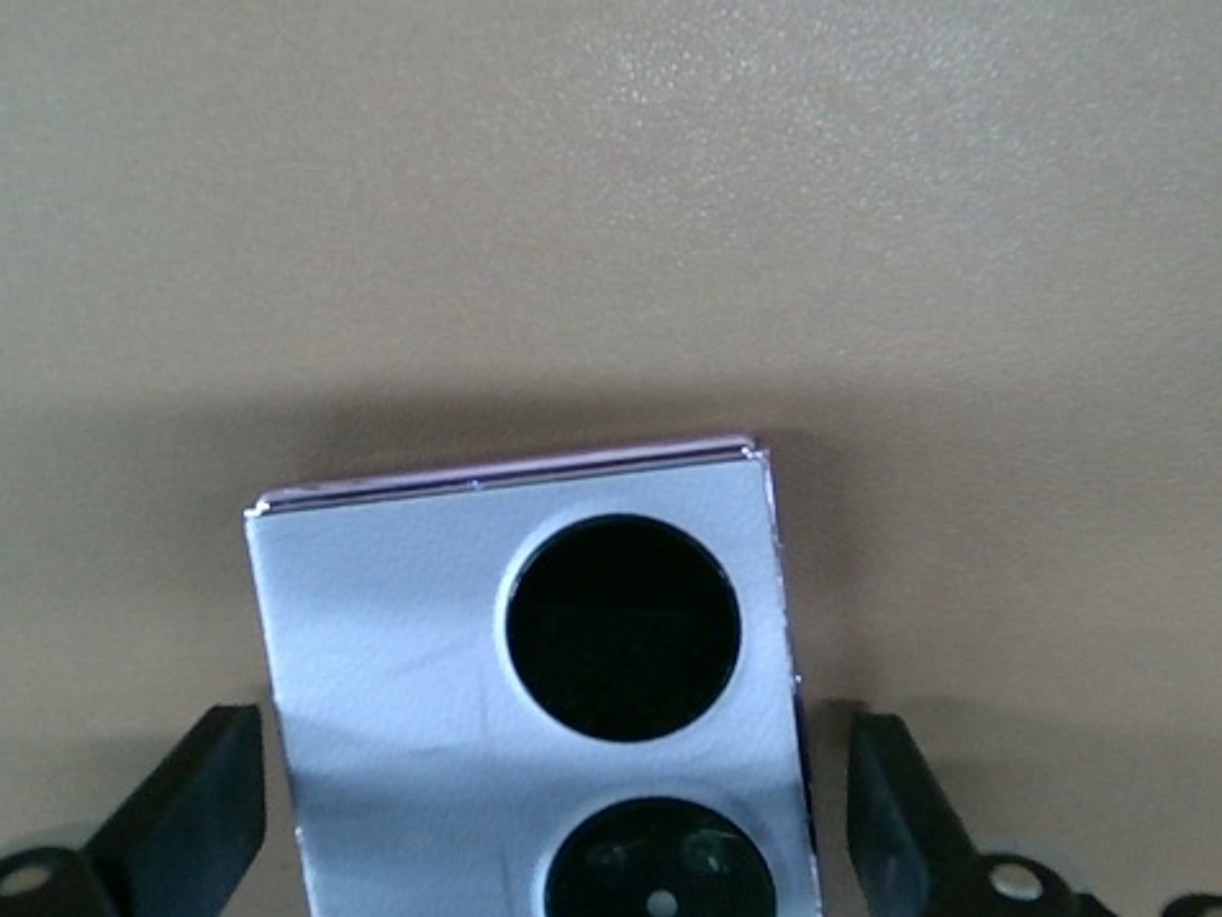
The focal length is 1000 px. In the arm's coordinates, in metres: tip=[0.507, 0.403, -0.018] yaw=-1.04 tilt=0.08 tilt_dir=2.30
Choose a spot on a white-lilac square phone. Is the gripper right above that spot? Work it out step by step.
White-lilac square phone: at (524, 684)
Where the gripper would land: (559, 734)
Error right in the picture ≈ 0.001 m
Error up in the picture ≈ 0.023 m
Picture right, in the arm's axes = (cos(yaw), sin(yaw)) = (cos(-1.04), sin(-1.04)) = (0.506, -0.862)
Picture up, in the arm's axes = (-sin(yaw), cos(yaw)) = (0.862, 0.506)
Move = error right × picture right + error up × picture up = 0.001 × (0.506, -0.862) + 0.023 × (0.862, 0.506) = (0.020, 0.011) m
Target = tip + move = (0.507, 0.403) + (0.020, 0.011) = (0.527, 0.414) m
Distance to move = √(0.020² + 0.011²) = 0.023 m
Lined up (within 0.02 m)? 0.023 ≥ 0.02, so no
